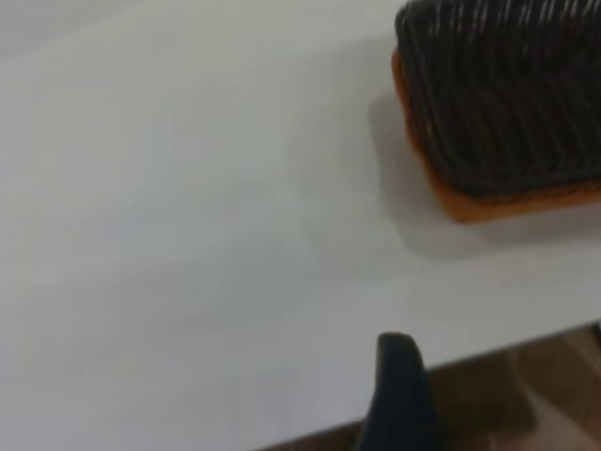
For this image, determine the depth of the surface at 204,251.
54.1 centimetres, roughly.
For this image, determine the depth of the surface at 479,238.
54.3 centimetres, roughly.
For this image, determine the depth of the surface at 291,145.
59.9 centimetres, roughly.
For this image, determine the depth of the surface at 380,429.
8.7 centimetres, roughly.
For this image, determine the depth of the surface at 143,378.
48.6 centimetres, roughly.
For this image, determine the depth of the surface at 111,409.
47.4 centimetres, roughly.
